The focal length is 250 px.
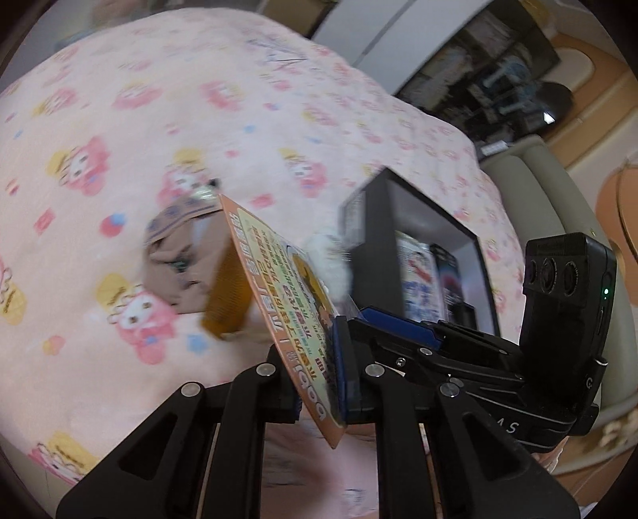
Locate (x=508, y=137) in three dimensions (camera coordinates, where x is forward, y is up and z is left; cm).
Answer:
(153.7, 113.8, -176.4)

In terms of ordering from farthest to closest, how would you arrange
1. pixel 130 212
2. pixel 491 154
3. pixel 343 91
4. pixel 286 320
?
pixel 491 154
pixel 343 91
pixel 130 212
pixel 286 320

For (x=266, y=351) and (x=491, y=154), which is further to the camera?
(x=491, y=154)

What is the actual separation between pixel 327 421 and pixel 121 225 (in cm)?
26.6

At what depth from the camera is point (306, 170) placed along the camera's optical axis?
0.388 meters

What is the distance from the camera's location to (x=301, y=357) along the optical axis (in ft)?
0.269

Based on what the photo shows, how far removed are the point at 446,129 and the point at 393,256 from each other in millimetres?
1158

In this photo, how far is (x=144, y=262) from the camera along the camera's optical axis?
206 millimetres

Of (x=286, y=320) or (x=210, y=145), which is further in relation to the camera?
(x=210, y=145)

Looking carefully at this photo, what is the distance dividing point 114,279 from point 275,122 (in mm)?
372

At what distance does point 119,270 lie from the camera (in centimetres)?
18.7

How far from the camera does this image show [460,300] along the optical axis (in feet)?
1.393

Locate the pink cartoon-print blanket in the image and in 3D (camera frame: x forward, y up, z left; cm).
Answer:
(120, 160), at (21.5, 12.6, 24.5)

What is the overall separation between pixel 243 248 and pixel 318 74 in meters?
0.810

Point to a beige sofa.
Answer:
[530, 192]

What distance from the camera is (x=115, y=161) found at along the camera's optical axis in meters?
0.210

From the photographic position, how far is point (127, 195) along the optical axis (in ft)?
0.700

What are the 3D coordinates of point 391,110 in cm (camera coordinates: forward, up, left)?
(81.2, 59.8, -29.6)

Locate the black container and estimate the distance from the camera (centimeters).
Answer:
(375, 236), 30.4 centimeters

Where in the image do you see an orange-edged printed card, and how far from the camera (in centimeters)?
(275,304), 9.1 centimeters

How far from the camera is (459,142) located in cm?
95.9

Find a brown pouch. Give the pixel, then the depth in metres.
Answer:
(176, 260), 0.220 metres
